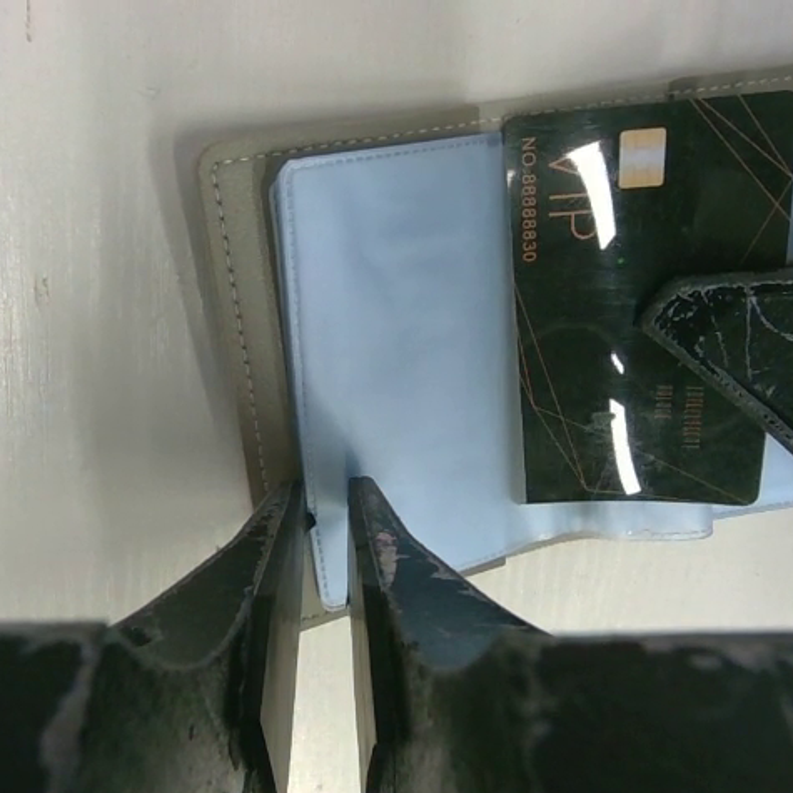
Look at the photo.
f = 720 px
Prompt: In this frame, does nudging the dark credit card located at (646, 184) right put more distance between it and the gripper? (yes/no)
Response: yes

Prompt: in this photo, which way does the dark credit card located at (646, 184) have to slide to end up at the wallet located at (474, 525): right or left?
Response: left

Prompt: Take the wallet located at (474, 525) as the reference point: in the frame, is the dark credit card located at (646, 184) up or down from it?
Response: up

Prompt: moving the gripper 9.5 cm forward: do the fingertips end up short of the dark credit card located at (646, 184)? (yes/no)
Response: no

